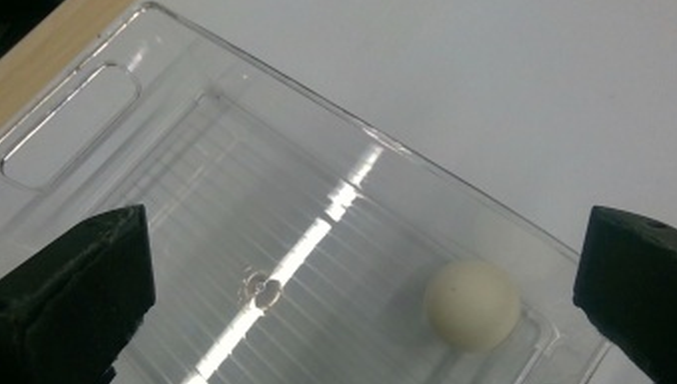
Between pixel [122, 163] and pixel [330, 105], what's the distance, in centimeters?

~14.6 centimeters

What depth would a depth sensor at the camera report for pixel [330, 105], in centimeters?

~27.7 centimeters

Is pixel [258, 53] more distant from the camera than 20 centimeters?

yes

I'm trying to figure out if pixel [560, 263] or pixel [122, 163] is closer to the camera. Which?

pixel [560, 263]

